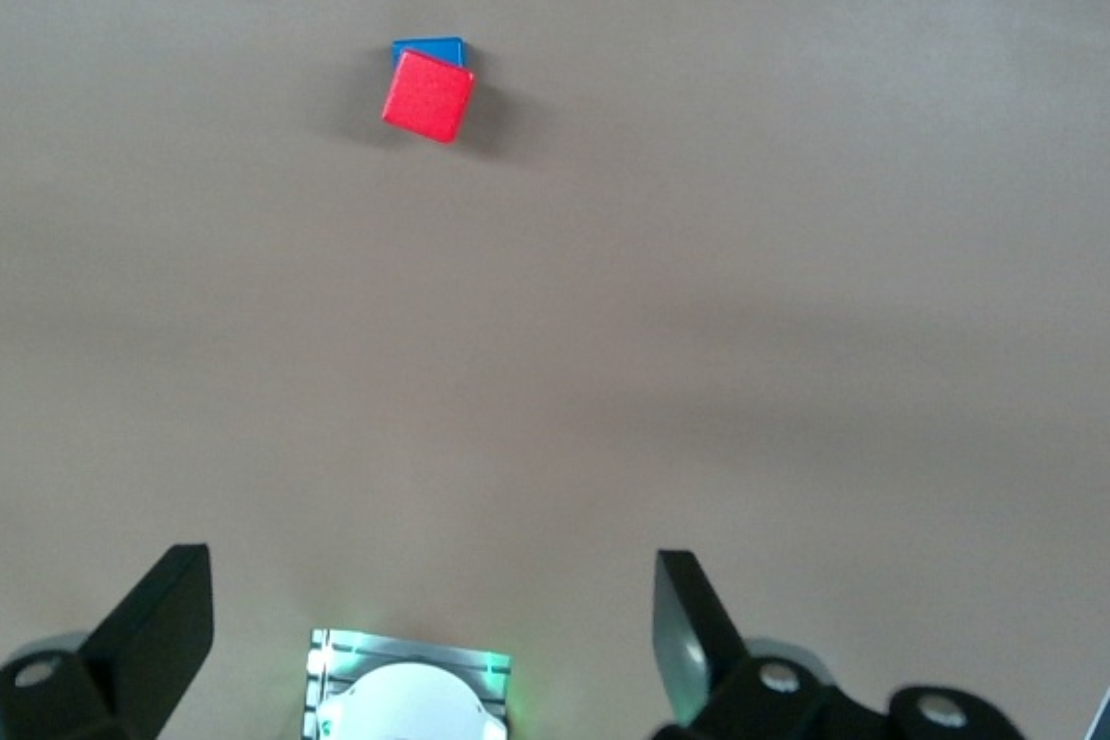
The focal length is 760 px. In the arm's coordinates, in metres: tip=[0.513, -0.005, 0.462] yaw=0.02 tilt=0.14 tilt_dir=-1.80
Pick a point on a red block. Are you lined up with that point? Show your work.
Red block: pixel (428, 96)
Spot straight below the gripper: (491, 224)
Offset right in the image ≈ -0.039 m
Offset up in the image ≈ 0.102 m
Image right, in the arm's axes = (cos(yaw), sin(yaw)) = (cos(0.02), sin(0.02)) = (1.000, 0.020)
Image up, in the arm's axes = (-sin(yaw), cos(yaw)) = (-0.020, 1.000)
Move = offset right × image right + offset up × image up = -0.039 × (1.000, 0.020) + 0.102 × (-0.020, 1.000) = (-0.041, 0.101) m
Goal = tip + move = (0.513, -0.005) + (-0.041, 0.101) = (0.472, 0.096) m
Distance to move = √((-0.041)² + 0.101²) = 0.109 m
Lined up (within 0.02 m)? 0.109 ≥ 0.02, so no
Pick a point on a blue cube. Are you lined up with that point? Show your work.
Blue cube: pixel (434, 45)
Spot straight below the gripper: (491, 224)
Offset right in the image ≈ -0.039 m
Offset up in the image ≈ 0.137 m
Image right, in the arm's axes = (cos(yaw), sin(yaw)) = (cos(0.02), sin(0.02)) = (1.000, 0.020)
Image up, in the arm's axes = (-sin(yaw), cos(yaw)) = (-0.020, 1.000)
Move = offset right × image right + offset up × image up = -0.039 × (1.000, 0.020) + 0.137 × (-0.020, 1.000) = (-0.042, 0.136) m
Goal = tip + move = (0.513, -0.005) + (-0.042, 0.136) = (0.471, 0.131) m
Distance to move = √((-0.042)² + 0.136²) = 0.142 m
Lined up (within 0.02 m)? 0.142 ≥ 0.02, so no
